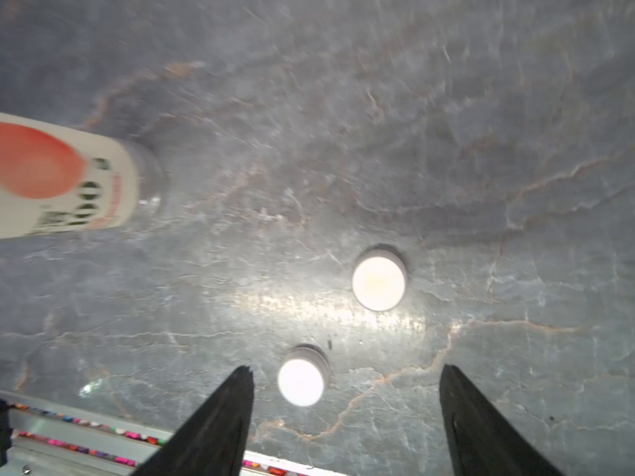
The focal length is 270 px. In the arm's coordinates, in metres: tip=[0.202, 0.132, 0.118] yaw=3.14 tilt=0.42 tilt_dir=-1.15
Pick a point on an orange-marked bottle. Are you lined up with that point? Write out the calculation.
Orange-marked bottle: pixel (47, 177)
Spot straight below the gripper: (369, 297)
Gap right in the image ≈ -0.166 m
Gap up in the image ≈ 0.072 m
Image right, in the arm's axes = (cos(yaw), sin(yaw)) = (cos(3.14), sin(3.14)) = (-1.000, 0.002)
Image up, in the arm's axes = (-sin(yaw), cos(yaw)) = (-0.002, -1.000)
Move = gap right * image right + gap up * image up = -0.166 * (-1.000, 0.002) + 0.072 * (-0.002, -1.000) = (0.166, -0.072) m
New position = tip + move = (0.202, 0.132) + (0.166, -0.072) = (0.368, 0.060) m
Length of the move = sqrt(0.166^2 + (-0.072)^2) = 0.181 m
Lined up (within 0.02 m)? 0.181 >= 0.02, so no
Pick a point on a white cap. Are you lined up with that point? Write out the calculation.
White cap: pixel (380, 270)
Spot straight below the gripper: (369, 297)
Gap right in the image ≈ 0.007 m
Gap up in the image ≈ 0.018 m
Image right, in the arm's axes = (cos(yaw), sin(yaw)) = (cos(3.14), sin(3.14)) = (-1.000, 0.002)
Image up, in the arm's axes = (-sin(yaw), cos(yaw)) = (-0.002, -1.000)
Move = gap right * image right + gap up * image up = 0.007 * (-1.000, 0.002) + 0.018 * (-0.002, -1.000) = (-0.007, -0.018) m
New position = tip + move = (0.202, 0.132) + (-0.007, -0.018) = (0.195, 0.114) m
Length of the move = sqrt((-0.007)^2 + (-0.018)^2) = 0.019 m
Lined up (within 0.02 m)? 0.019 < 0.02, so yes
